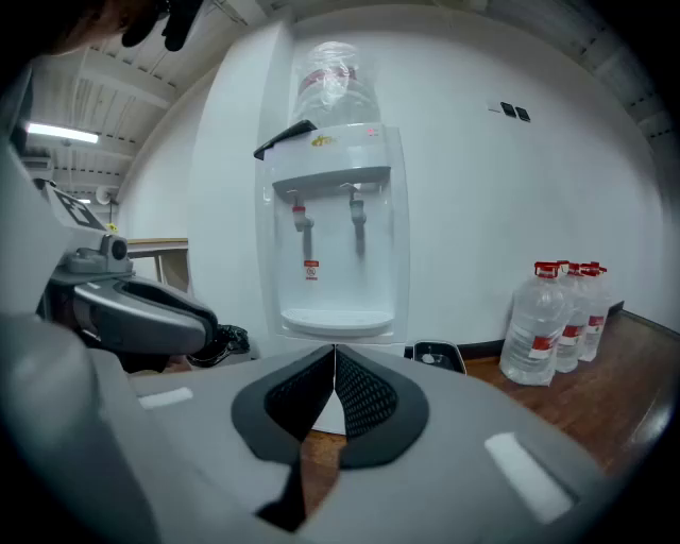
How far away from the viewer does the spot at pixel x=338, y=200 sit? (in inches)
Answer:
12.4 inches
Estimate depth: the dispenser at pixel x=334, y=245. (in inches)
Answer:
13.0 inches
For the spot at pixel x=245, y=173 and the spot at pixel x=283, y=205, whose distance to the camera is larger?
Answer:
the spot at pixel x=245, y=173
